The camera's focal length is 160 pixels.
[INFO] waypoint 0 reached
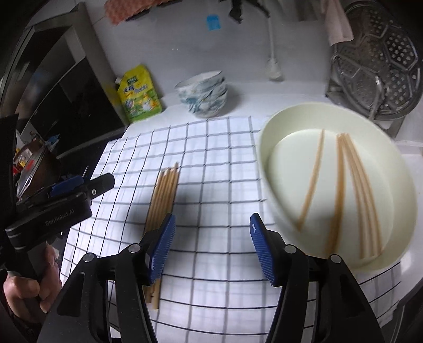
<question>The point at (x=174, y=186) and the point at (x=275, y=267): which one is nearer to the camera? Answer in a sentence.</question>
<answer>Weighing the point at (x=174, y=186) against the point at (x=275, y=267) for camera distance, the nearer is the point at (x=275, y=267).</answer>
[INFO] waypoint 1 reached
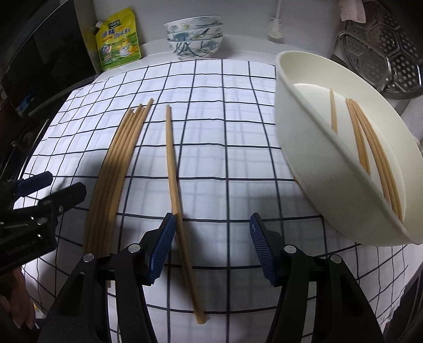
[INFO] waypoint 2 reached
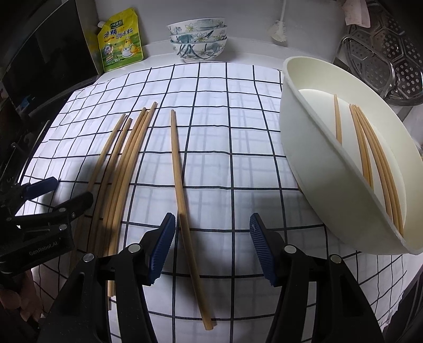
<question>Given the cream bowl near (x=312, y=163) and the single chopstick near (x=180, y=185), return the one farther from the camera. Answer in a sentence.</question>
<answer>Comparing the single chopstick near (x=180, y=185) and the cream bowl near (x=312, y=163), the more distant object is the single chopstick.</answer>
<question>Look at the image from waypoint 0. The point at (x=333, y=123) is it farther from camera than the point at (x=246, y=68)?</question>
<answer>No.</answer>
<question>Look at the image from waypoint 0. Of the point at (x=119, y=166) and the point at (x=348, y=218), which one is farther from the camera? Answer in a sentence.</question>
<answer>From the camera's viewpoint, the farther of the point at (x=348, y=218) and the point at (x=119, y=166) is the point at (x=119, y=166).</answer>
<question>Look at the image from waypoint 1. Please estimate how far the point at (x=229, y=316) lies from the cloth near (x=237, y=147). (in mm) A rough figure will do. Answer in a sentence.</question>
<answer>The estimated distance from the cloth near (x=237, y=147) to the point at (x=229, y=316) is 161 millimetres.</answer>
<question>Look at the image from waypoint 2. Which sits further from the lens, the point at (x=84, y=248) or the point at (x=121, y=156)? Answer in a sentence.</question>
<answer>Of the two, the point at (x=121, y=156) and the point at (x=84, y=248), the farther is the point at (x=121, y=156).</answer>
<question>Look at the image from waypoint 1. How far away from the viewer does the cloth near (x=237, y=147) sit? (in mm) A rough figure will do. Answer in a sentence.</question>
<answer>The camera's distance to the cloth near (x=237, y=147) comes out to 167 millimetres.</answer>
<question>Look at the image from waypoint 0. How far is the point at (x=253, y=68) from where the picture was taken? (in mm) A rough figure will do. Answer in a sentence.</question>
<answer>The camera is separated from the point at (x=253, y=68) by 373 millimetres.</answer>
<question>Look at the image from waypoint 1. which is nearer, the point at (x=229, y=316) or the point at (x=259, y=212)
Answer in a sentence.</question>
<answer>When the point at (x=229, y=316) and the point at (x=259, y=212) are compared by distance to the camera, the closer is the point at (x=229, y=316).</answer>
